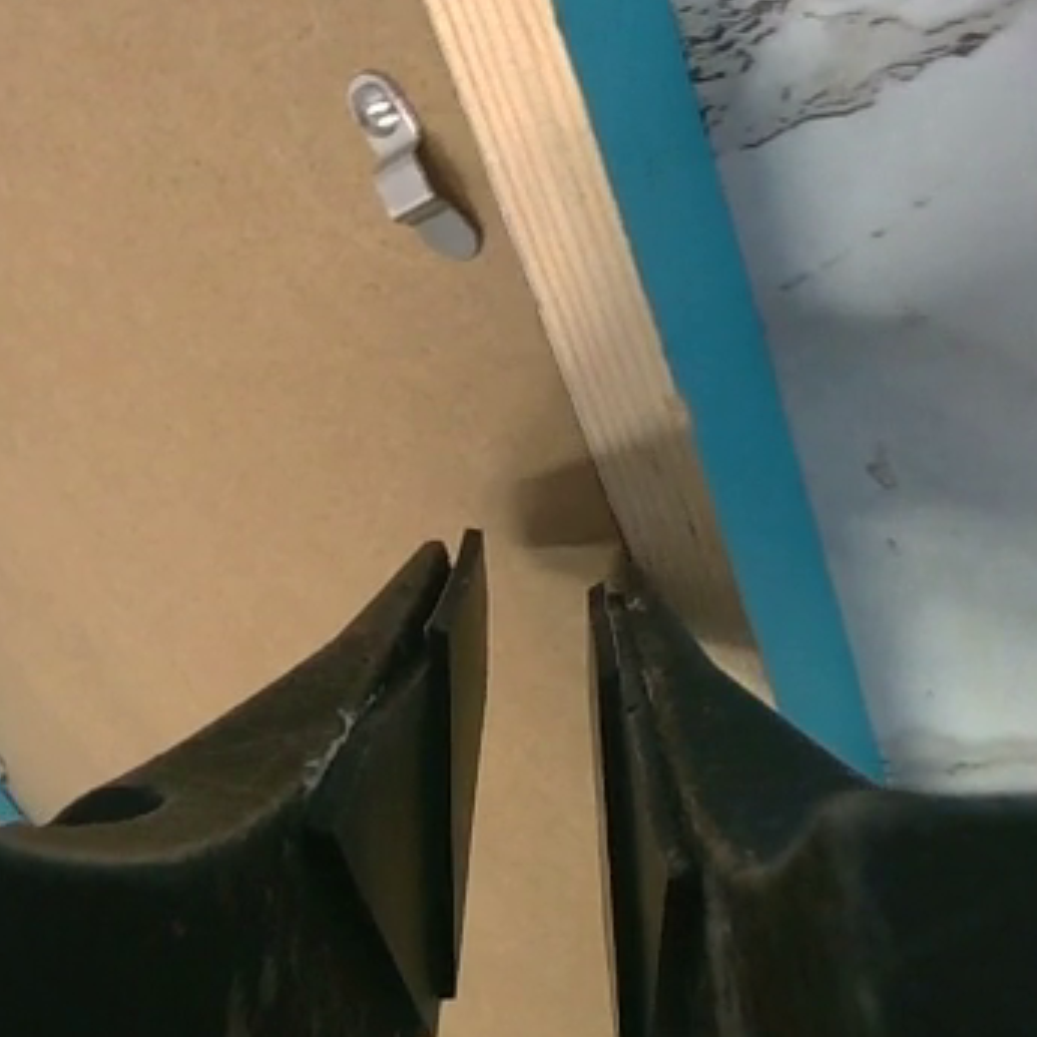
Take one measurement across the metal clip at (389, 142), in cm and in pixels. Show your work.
Real size ≈ 2.3 cm
Edges: (355, 80), (453, 256)
Size in pixels = √((453 - 355)² + (256 - 80)²) = 201 px
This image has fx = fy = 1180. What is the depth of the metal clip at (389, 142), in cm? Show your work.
Distance = focal length · real size / size in pixels = 1180 · 2.3 / 201 = 13.5 cm
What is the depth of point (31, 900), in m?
0.043
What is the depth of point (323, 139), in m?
0.143
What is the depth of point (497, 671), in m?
0.184
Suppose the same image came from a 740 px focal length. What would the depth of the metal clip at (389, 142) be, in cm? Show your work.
Distance = focal length · real size / size in pixels = 740 · 2.3 / 201 = 8.5 cm
